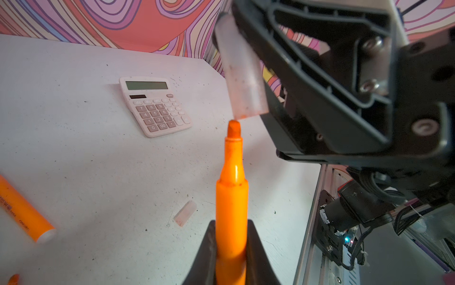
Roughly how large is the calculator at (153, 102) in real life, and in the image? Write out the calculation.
Physical span ≈ 14.9 cm
Edge pixels: (138, 76), (170, 133)
Apparent span = √((170 - 138)² + (133 - 76)²) = 65 px
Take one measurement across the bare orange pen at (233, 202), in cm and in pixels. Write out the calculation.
Physical span ≈ 1.4 cm
Edge pixels: (215, 202), (247, 203)
Apparent span = √((247 - 215)² + (203 - 202)²) = 32 px
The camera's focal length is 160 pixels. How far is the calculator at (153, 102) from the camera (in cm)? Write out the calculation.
Depth = focal length × physical span / apparent span = 160 × 14.9 / 65 = 36.7 cm
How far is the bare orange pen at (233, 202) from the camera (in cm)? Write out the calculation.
Depth = focal length × physical span / apparent span = 160 × 1.4 / 32 = 7.0 cm
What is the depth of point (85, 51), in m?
0.41
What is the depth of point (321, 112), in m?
0.07
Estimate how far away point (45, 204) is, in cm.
19.0
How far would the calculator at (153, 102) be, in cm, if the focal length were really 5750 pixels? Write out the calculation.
Depth = focal length × physical span / apparent span = 5750 × 14.9 / 65 = 1318.1 cm
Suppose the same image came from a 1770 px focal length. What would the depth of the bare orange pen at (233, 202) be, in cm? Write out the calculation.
Depth = focal length × physical span / apparent span = 1770 × 1.4 / 32 = 77.4 cm
